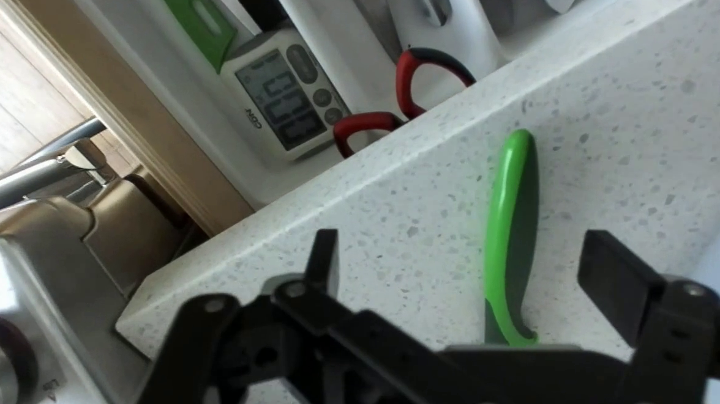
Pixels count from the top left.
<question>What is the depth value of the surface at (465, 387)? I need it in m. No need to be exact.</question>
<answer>Around 0.07 metres</answer>
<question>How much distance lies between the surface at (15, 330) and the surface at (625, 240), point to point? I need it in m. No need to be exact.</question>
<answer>Around 0.27 metres</answer>
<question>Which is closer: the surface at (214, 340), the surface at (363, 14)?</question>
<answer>The surface at (214, 340)</answer>
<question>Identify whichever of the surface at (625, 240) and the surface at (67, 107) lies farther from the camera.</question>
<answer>The surface at (67, 107)</answer>
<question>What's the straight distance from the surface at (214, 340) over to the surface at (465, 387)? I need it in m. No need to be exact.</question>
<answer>Around 0.05 metres</answer>
